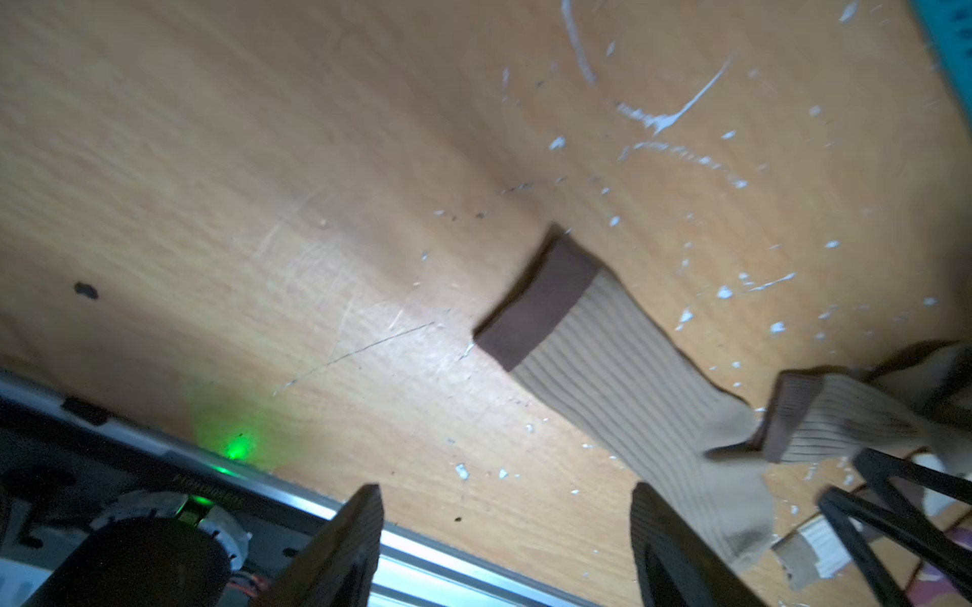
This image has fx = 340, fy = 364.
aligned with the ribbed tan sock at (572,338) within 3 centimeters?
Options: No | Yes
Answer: No
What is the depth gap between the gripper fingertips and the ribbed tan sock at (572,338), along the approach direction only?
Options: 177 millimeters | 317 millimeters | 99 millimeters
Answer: 99 millimeters
